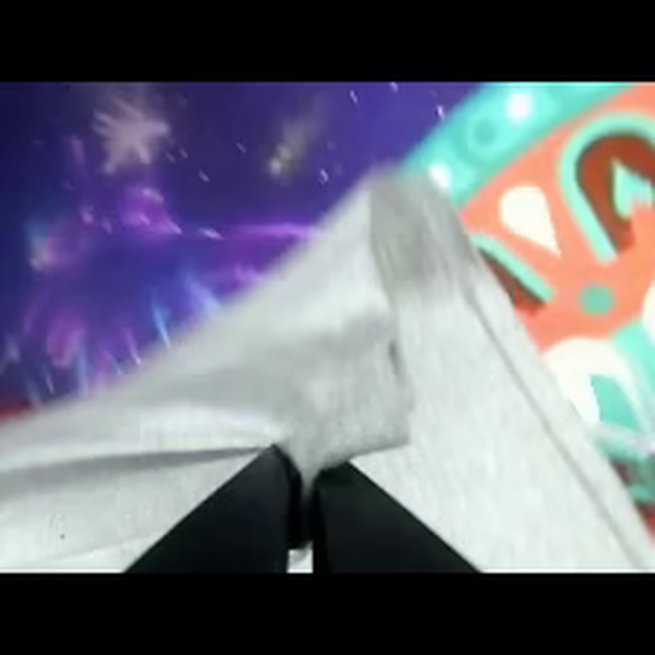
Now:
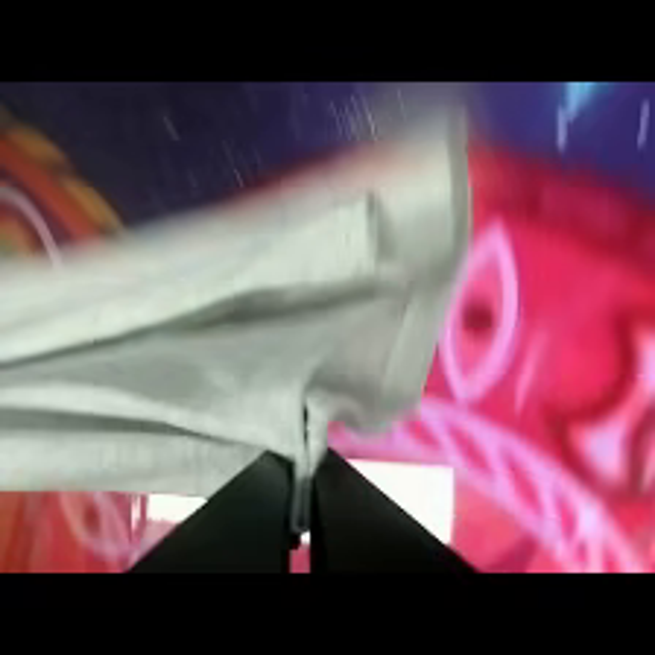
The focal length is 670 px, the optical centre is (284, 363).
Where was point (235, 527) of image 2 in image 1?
on the gripper
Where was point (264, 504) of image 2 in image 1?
on the gripper
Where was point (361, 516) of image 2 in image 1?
on the gripper
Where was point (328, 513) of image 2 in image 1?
on the gripper
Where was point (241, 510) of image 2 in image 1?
on the gripper
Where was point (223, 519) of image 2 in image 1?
on the gripper
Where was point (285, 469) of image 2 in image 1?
on the gripper
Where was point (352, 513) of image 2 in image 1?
on the gripper
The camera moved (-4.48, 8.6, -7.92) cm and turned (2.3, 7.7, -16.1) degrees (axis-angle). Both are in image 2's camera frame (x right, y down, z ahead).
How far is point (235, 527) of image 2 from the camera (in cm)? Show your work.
Same point in image 1: it moves with the camera, so can't triangulate
Depth: about 11.2 cm
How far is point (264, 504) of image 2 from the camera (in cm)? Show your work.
Same point in image 1: it moves with the camera, so can't triangulate
Depth: about 12.3 cm
